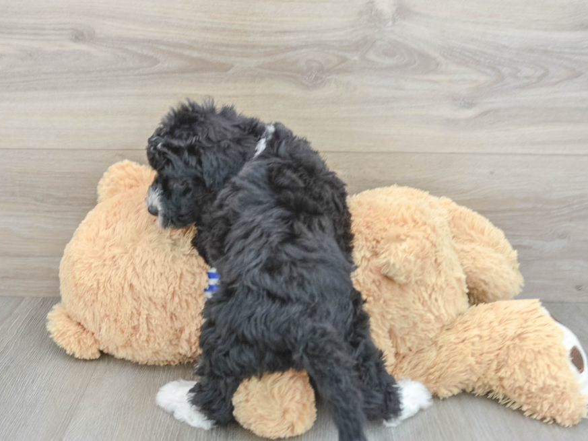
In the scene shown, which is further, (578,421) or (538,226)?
(538,226)

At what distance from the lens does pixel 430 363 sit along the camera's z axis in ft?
2.34

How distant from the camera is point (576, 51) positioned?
826mm

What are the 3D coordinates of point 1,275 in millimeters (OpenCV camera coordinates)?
(-641, 121, 990)

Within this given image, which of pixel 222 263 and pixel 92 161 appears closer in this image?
pixel 222 263

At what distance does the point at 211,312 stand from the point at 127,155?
1.49ft

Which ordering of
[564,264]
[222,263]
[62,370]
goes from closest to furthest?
[222,263], [62,370], [564,264]

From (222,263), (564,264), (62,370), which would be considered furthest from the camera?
(564,264)

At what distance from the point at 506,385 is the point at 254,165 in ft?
1.64

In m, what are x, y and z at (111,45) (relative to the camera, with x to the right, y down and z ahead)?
(-0.33, -0.32, 0.82)

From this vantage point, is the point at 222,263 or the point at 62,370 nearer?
the point at 222,263

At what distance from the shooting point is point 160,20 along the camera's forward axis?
81 centimetres

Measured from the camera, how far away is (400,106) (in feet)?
2.80

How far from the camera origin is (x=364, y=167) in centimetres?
88

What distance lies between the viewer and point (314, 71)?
2.73 ft

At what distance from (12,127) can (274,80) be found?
1.69 feet

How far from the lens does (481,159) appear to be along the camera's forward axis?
34.7 inches

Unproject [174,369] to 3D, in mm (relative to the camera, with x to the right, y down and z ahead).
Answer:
(-210, 262, 795)

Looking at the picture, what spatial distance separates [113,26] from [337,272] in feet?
2.03

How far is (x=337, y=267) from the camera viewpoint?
561mm

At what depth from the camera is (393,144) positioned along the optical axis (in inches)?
34.4

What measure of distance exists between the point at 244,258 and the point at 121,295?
12.0 inches

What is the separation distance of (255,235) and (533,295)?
733 mm
